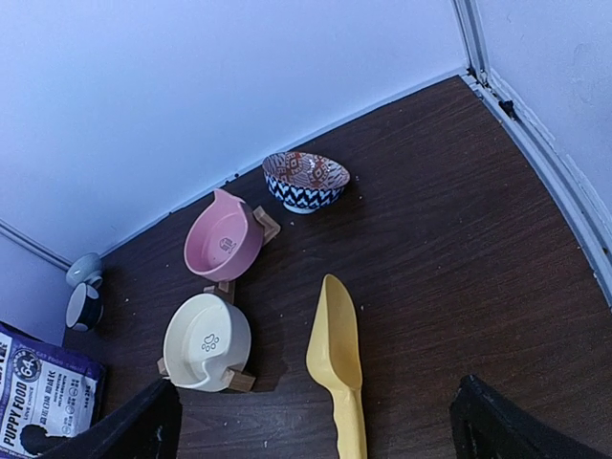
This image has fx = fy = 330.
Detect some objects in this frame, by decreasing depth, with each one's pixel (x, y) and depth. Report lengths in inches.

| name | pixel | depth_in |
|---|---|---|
| pink pet bowl | [226, 239] | 19.0 |
| patterned ceramic bowl | [304, 183] | 18.9 |
| wooden block | [272, 228] | 18.1 |
| white pet bowl | [207, 336] | 15.8 |
| wooden block | [240, 382] | 13.4 |
| yellow scoop | [333, 360] | 10.9 |

